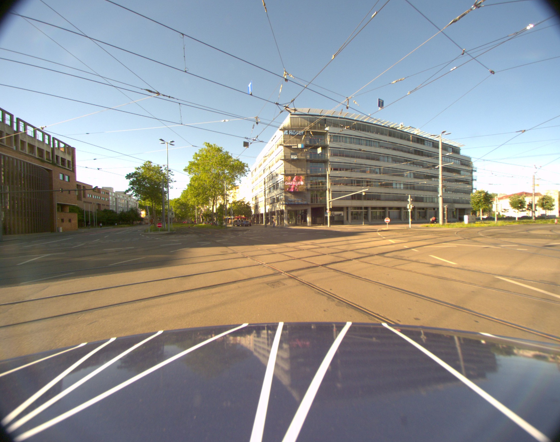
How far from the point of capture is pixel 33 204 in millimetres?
33279

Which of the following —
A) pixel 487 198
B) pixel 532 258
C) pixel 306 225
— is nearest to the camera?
pixel 532 258

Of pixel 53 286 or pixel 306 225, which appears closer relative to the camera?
pixel 53 286

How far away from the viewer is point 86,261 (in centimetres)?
914

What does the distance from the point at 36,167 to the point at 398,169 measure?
73.5 m

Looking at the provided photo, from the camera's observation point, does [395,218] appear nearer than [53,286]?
No

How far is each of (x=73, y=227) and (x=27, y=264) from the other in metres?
53.5

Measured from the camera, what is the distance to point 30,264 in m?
8.61

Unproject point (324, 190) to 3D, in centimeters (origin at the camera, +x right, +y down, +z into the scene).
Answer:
(1021, -686, 4569)

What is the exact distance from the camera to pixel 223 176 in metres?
39.3

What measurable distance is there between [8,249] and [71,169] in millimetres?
46041

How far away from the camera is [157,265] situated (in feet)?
26.1

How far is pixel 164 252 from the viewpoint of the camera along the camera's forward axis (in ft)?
36.6

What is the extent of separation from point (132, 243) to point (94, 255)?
20.9ft

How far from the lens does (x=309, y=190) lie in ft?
144

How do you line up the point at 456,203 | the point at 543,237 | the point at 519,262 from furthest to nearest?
1. the point at 456,203
2. the point at 543,237
3. the point at 519,262

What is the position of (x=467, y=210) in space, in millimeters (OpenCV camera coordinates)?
(69671, -3993, 73853)

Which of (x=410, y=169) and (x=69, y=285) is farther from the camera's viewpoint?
(x=410, y=169)

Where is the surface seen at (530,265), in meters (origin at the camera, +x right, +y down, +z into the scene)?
(9.14, 1.62, 7.23)

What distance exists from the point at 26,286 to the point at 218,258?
5.58 m

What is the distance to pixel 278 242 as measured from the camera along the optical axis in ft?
49.7

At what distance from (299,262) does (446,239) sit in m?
14.9

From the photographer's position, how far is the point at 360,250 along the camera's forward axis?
11229mm
